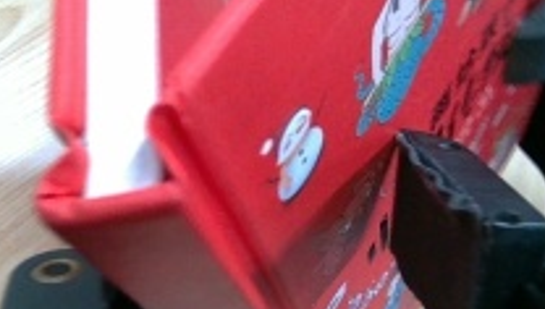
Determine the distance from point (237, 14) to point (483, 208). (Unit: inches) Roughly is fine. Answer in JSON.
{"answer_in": 2}

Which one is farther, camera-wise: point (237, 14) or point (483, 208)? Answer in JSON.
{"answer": "point (483, 208)"}

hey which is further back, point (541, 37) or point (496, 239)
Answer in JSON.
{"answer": "point (541, 37)"}

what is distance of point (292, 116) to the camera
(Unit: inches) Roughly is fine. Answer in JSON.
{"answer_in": 3}

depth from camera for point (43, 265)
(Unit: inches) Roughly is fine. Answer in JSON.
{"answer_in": 3}

